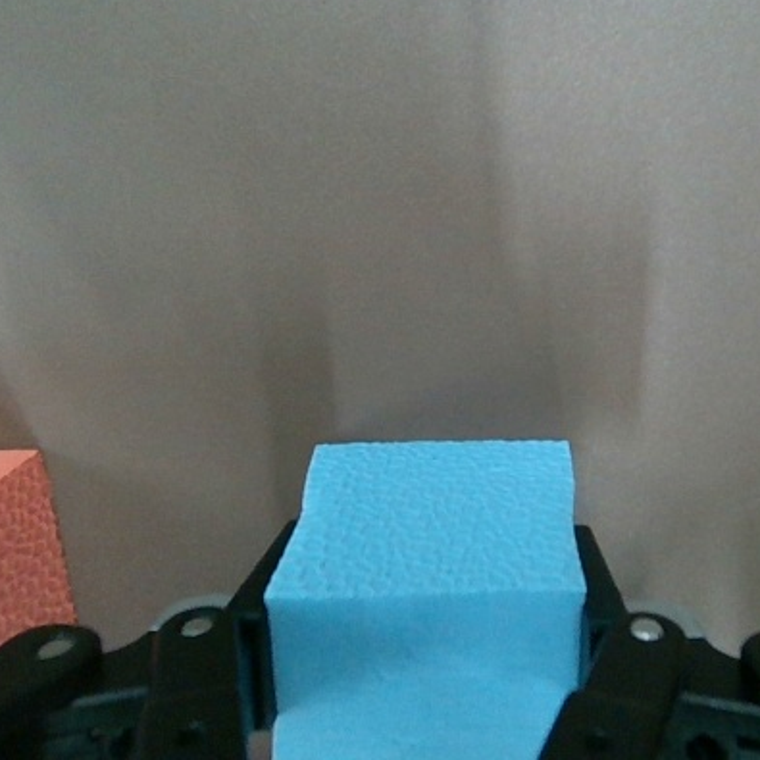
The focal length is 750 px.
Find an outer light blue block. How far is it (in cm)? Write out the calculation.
Location: (426, 595)
Edges: (266, 600), (583, 600)
Apparent size = 583 - 266 = 317 px
Actual size ≈ 5.3 cm
Distance from the camera = focal length × actual size / apparent size = 750 × 5.3 / 317 = 12.5 cm
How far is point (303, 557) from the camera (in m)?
0.133
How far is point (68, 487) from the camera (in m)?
0.181
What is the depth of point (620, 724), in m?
0.086
